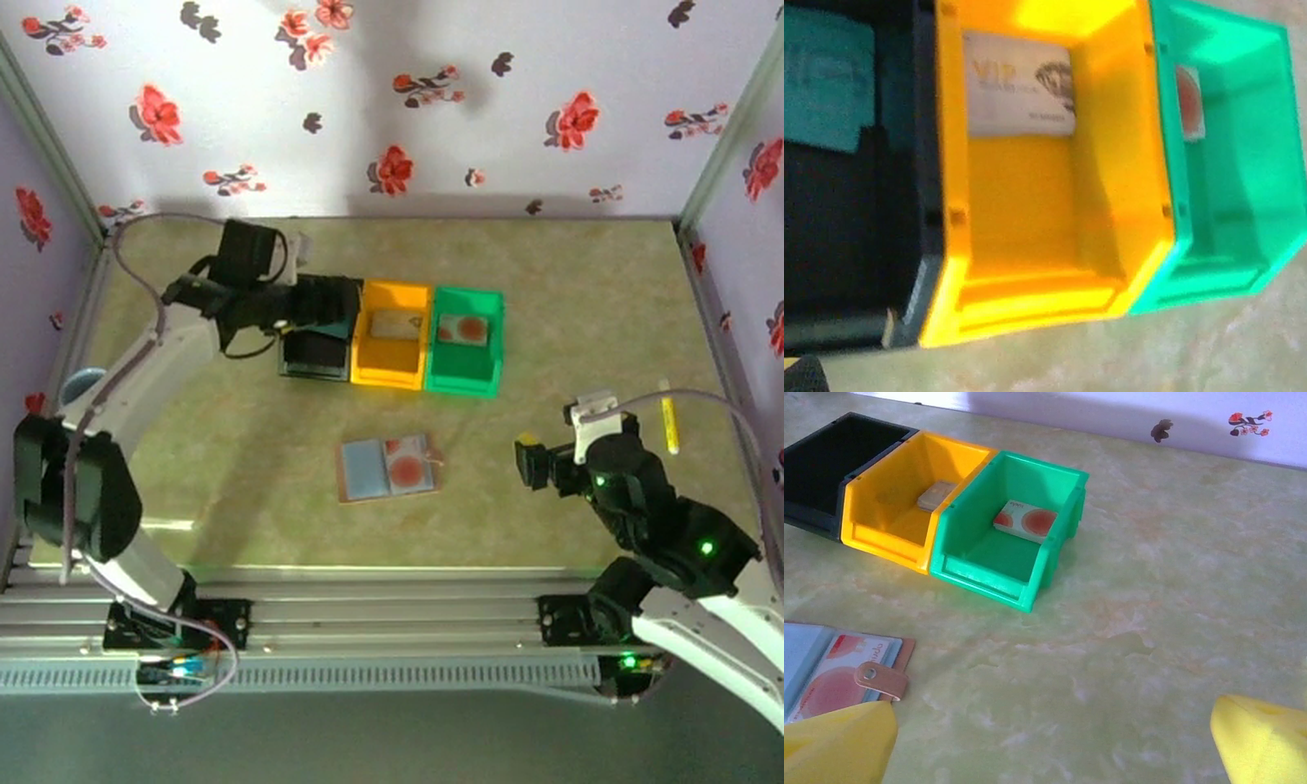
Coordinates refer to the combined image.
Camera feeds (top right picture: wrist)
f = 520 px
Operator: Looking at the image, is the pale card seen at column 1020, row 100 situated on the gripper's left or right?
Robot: left
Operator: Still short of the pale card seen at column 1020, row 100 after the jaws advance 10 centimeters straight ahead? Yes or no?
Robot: yes
